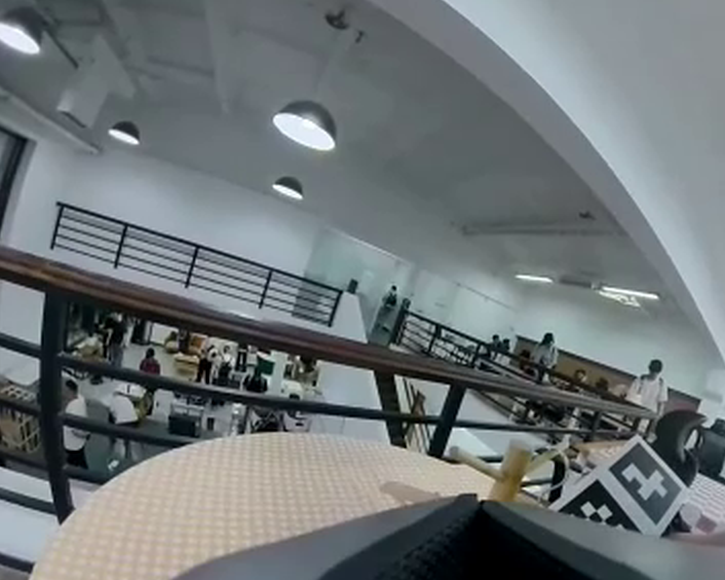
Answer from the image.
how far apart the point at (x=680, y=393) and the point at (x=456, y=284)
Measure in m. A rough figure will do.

About 5.5 m, straight-line.

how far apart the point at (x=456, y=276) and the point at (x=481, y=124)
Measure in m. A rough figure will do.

About 4.3 m, straight-line.

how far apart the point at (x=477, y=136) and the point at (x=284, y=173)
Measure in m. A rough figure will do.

About 3.7 m, straight-line.

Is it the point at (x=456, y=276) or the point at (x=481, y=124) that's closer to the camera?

The point at (x=481, y=124) is closer.

